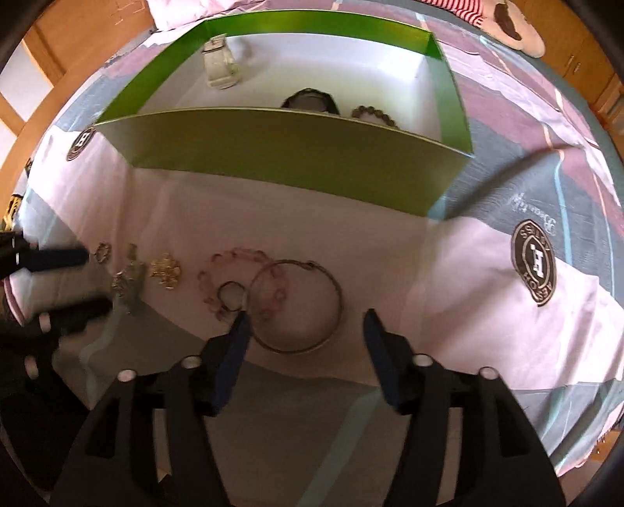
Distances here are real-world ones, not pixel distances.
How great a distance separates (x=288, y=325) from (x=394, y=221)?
9.9 centimetres

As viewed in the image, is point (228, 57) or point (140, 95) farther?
point (228, 57)

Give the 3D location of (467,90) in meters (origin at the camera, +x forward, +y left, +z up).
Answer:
(0.209, -0.211, 0.216)

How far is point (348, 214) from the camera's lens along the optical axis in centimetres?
16.1

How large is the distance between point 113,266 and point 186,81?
222 millimetres

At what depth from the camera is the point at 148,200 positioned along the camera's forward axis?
171 millimetres

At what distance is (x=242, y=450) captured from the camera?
0.383ft

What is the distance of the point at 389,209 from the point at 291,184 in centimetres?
7.2

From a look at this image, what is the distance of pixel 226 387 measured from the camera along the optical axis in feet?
0.22

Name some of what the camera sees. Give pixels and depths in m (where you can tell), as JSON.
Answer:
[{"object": "green box", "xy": [281, 155], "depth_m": 0.136}, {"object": "small chain ring", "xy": [102, 251]}, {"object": "dark bracelet", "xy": [309, 99]}, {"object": "metal bangle", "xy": [296, 307]}, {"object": "pink bead bracelet", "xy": [242, 273]}, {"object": "white watch", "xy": [220, 62], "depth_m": 0.168}]

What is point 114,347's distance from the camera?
136 mm

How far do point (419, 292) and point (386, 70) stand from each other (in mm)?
251

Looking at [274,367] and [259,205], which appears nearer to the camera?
[274,367]

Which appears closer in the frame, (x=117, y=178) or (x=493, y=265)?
(x=493, y=265)

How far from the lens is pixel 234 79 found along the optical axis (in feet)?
0.65

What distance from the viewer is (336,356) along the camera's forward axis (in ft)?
0.44

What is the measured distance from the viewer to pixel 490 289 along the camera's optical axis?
14.0cm

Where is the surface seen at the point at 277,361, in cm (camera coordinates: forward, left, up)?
(13.5, 1.9, -6.6)
